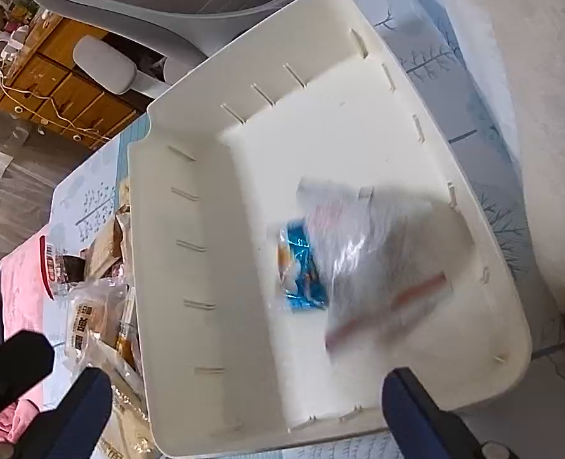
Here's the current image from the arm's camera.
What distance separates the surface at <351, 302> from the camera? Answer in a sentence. Looking through the camera, the surface at <351, 302> is about 280 mm away.
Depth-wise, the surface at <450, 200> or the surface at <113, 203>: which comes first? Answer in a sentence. In the depth comparison of the surface at <450, 200> and the surface at <113, 203>, the closer one is the surface at <450, 200>.
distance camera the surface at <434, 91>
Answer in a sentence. The distance between the camera and the surface at <434, 91> comes out to 308 mm.
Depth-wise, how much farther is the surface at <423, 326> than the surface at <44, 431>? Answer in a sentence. The camera's distance to the surface at <423, 326> is greater than its distance to the surface at <44, 431> by 188 mm.
